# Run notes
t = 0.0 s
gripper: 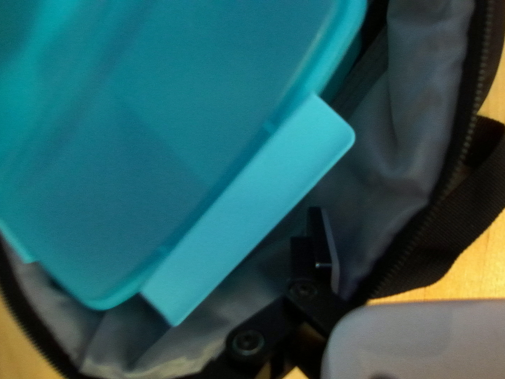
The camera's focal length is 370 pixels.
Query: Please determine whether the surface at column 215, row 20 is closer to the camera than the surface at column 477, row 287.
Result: yes
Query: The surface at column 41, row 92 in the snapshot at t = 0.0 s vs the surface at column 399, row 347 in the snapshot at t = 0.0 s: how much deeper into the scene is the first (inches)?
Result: 3.8 inches
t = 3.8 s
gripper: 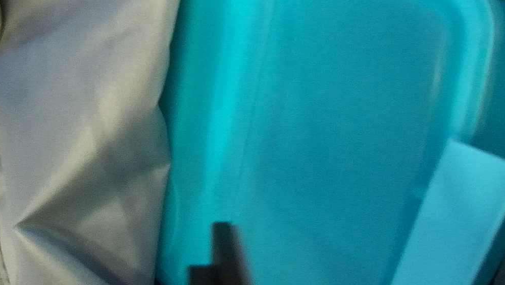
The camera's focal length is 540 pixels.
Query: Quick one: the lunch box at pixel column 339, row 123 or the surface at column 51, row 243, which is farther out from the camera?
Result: the surface at column 51, row 243
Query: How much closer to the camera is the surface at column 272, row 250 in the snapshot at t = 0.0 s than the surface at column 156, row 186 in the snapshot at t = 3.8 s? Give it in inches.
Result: 3.7 inches
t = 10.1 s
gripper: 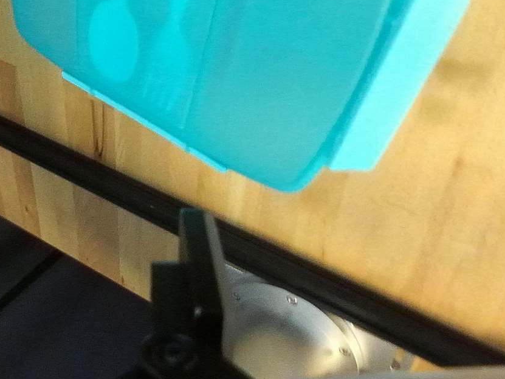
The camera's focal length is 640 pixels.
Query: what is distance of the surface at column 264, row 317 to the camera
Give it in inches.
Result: 19.7 inches
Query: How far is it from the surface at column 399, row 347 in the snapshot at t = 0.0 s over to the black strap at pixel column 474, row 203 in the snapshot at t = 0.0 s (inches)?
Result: 5.4 inches
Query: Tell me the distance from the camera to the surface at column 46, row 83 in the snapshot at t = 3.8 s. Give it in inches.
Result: 10.0 inches
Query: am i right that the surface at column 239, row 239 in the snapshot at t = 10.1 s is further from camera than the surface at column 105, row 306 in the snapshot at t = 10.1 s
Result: no
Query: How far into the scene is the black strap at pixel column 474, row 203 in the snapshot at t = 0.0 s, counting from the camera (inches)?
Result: 7.0 inches
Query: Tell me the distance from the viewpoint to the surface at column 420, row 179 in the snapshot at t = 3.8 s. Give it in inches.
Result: 6.5 inches
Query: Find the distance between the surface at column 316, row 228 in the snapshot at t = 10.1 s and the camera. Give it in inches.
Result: 18.8 inches
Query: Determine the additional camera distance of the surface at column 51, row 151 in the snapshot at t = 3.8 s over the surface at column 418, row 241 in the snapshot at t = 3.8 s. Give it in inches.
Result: 3.3 inches
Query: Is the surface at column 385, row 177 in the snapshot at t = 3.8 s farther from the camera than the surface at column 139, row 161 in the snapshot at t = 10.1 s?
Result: no
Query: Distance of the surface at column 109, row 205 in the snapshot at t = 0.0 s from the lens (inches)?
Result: 6.2 inches
